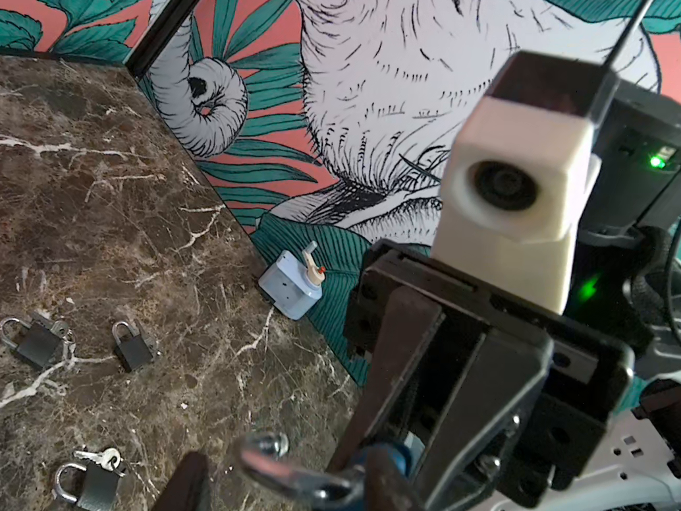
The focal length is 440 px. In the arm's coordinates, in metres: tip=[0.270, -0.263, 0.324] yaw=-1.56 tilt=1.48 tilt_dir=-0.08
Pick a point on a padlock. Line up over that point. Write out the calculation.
Padlock: at (36, 348)
Where the gripper would land: (276, 474)
Offset right in the picture ≈ -0.014 m
Offset up in the picture ≈ 0.216 m
Picture right, in the arm's axes = (cos(yaw), sin(yaw)) = (cos(-1.56), sin(-1.56)) = (0.011, -1.000)
Picture up, in the arm's axes = (-sin(yaw), cos(yaw)) = (1.000, 0.011)
Move = offset right * picture right + offset up * picture up = -0.014 * (0.011, -1.000) + 0.216 * (1.000, 0.011) = (0.216, 0.016) m
New position = tip + move = (0.270, -0.263) + (0.216, 0.016) = (0.486, -0.247) m
Length of the move = sqrt(0.216^2 + 0.016^2) = 0.217 m
Lined up to begin with (within 0.02 m)? 0.217 >= 0.02, so no
